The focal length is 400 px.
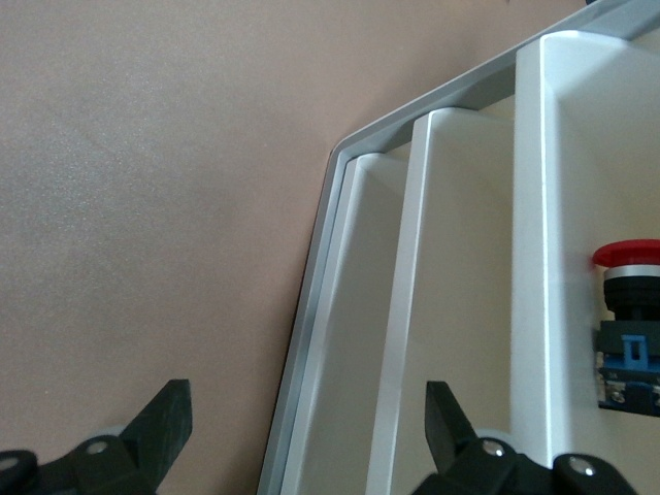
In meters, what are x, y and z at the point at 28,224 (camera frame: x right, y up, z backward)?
(-0.132, 0.012, -0.172)

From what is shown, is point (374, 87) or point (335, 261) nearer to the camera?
point (335, 261)

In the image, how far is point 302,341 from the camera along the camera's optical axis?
9.69 inches

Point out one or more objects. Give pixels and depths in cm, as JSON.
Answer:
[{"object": "red-capped button", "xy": [630, 308], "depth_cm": 17.6}]

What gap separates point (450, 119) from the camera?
0.754 ft

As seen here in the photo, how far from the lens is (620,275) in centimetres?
18.0

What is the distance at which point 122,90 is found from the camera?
207 millimetres

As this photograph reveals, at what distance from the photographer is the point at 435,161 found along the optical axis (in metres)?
0.220

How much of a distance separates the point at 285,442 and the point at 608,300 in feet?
0.598

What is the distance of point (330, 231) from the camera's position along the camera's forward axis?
0.897 ft

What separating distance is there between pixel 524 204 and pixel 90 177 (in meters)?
0.200

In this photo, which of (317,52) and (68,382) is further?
(317,52)

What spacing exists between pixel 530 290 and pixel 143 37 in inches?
9.24

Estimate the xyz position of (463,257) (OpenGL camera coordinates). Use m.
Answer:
(0.070, -0.003, -0.214)

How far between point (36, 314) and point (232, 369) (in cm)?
9.7

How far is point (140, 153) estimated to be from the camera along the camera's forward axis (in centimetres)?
20.9

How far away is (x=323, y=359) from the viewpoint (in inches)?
9.41

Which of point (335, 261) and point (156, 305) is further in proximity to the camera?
point (335, 261)
